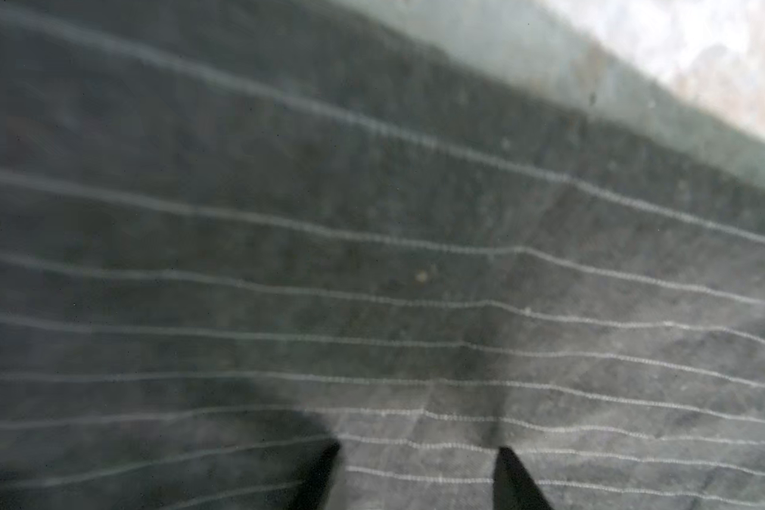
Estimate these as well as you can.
Query: How far apart sideways are the gripper tips and the cloth seen at (423, 281), and in what direction? I need it in mm.
Result: right 2 millimetres
